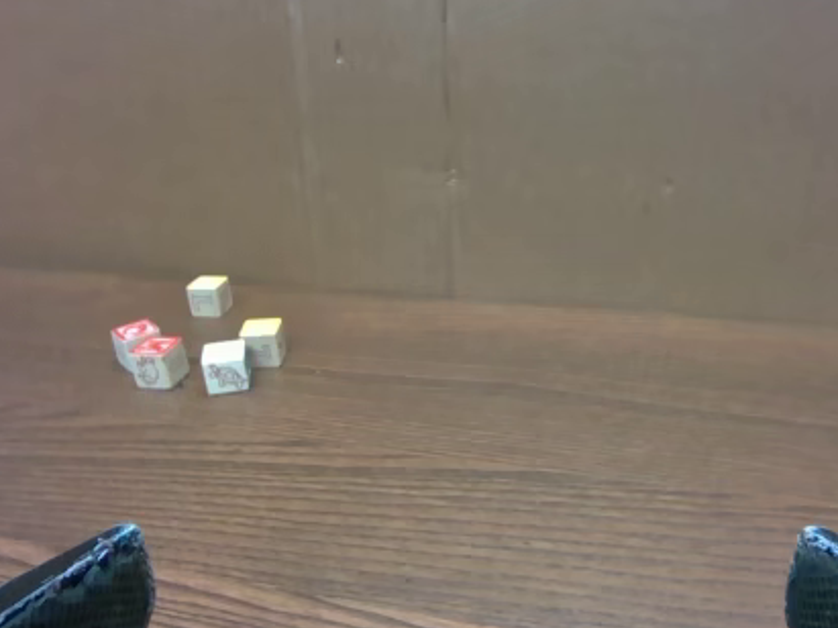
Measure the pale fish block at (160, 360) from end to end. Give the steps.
Actual size ≈ 3.9 cm
Edge pixels: (160, 337), (160, 388)
Size in the image = 388 − 337 = 51 px
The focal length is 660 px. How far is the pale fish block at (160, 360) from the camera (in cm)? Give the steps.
Depth = focal length × actual size ÷ size in the image = 660 × 3.9 ÷ 51 = 50.5 cm
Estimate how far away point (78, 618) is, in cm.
7.8
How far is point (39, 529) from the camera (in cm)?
37.1
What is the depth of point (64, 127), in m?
0.698
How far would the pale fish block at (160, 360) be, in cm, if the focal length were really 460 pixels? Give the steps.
Depth = focal length × actual size ÷ size in the image = 460 × 3.9 ÷ 51 = 35.2 cm
